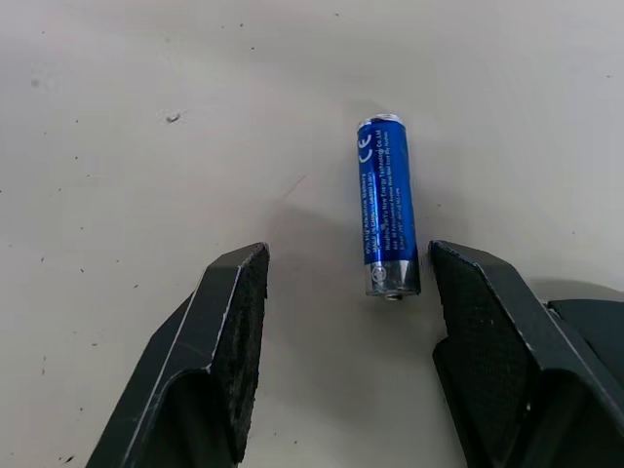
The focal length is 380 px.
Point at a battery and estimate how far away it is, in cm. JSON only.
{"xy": [388, 229], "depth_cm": 9.7}
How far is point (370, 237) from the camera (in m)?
0.100
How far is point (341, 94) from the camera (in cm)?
12.0
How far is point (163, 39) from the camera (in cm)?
13.0
